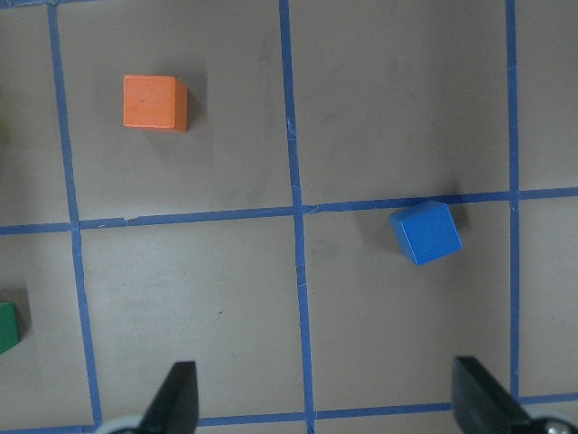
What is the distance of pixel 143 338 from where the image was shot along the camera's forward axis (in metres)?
0.475

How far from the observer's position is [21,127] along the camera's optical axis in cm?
45.0

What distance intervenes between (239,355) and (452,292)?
249mm

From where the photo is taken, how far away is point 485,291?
46.9 centimetres

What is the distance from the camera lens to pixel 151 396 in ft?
1.581

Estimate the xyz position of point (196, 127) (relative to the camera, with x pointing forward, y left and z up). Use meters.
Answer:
(0.450, 0.101, 0.095)

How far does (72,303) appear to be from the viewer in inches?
18.50

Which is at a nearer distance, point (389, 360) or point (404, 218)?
point (404, 218)

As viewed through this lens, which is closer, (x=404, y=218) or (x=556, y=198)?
(x=404, y=218)

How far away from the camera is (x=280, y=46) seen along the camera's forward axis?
0.441m

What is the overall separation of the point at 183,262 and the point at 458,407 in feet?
1.213

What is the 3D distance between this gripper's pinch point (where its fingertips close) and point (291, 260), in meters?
0.306

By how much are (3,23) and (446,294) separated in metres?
0.559

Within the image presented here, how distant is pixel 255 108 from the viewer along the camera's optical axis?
1.469ft

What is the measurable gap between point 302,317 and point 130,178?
0.797 ft

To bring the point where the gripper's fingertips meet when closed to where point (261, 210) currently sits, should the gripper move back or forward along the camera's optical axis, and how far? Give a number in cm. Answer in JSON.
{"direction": "forward", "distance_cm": 29.9}

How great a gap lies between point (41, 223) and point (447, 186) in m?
0.446

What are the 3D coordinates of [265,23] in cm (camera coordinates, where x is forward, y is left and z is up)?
(43.8, 2.7, 20.1)

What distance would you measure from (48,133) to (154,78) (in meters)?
0.148

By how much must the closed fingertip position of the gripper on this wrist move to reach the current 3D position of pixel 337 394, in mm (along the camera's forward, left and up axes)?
(322, -42, -146)

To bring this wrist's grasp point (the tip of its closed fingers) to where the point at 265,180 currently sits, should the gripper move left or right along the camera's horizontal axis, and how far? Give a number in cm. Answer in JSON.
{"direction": "left", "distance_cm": 4.0}

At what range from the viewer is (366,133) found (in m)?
0.451

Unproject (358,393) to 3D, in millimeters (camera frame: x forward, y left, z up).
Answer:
(482, -78, -203)

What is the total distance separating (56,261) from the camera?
0.465 m
